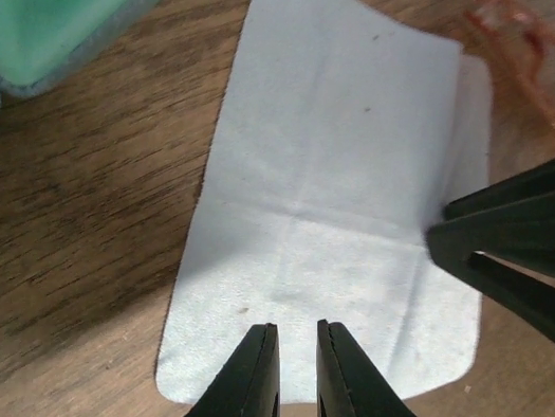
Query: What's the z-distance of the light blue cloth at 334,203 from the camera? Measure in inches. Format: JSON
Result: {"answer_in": 5.5}
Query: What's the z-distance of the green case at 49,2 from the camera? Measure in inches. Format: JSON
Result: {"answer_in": 3.4}
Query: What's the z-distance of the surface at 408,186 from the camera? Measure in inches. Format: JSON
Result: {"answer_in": 5.9}
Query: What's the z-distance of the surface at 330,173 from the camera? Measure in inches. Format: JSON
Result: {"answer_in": 5.4}
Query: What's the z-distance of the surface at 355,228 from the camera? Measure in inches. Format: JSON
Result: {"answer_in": 5.7}
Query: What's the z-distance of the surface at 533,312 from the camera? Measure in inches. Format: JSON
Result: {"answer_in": 4.9}
